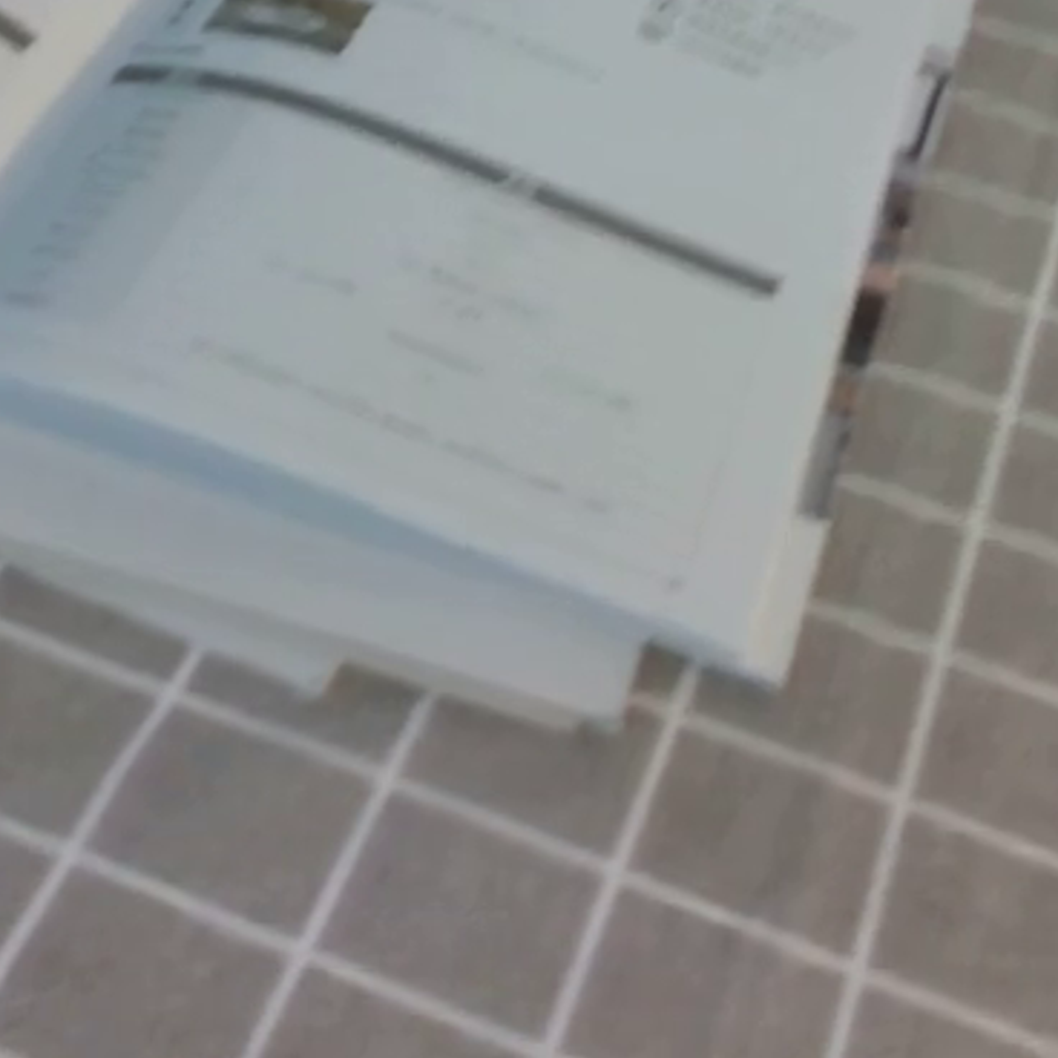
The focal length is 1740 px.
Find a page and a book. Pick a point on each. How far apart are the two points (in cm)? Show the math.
Page: at (464, 225), depth ≈ 42.7 cm
Book: at (254, 185), depth ≈ 42.7 cm
Offset in the image plane ≈ 5.2 cm
Depth offset = 42.7 − 42.7 = 0.0 cm
Total distance = √(offset in the image plane² + depth offset²) = √(5.2² + 0.0²) = 5.2 cm
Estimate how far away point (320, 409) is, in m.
0.389
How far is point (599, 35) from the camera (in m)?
0.476
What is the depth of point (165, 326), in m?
0.398
